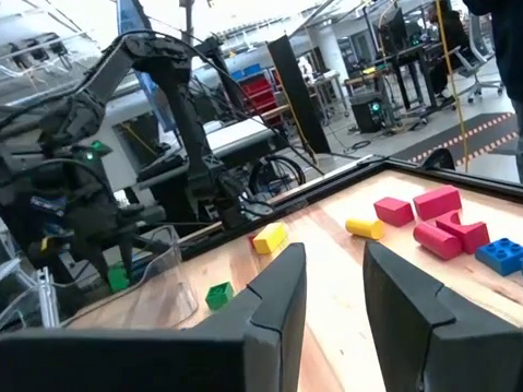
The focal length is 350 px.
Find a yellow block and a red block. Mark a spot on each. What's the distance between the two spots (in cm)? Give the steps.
Yellow block: at (369, 228), depth ≈ 52.5 cm
Red block: at (441, 244), depth ≈ 41.1 cm
Difference in the image plane ≈ 6.2 cm
Depth difference = 52.5 - 41.1 = 11.4 cm
Distance = √(difference in the image plane² + depth difference²) = √(6.2² + 11.4²) = 13.0 cm
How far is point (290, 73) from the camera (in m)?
4.126
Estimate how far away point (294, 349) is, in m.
0.079
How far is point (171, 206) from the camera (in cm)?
112.0
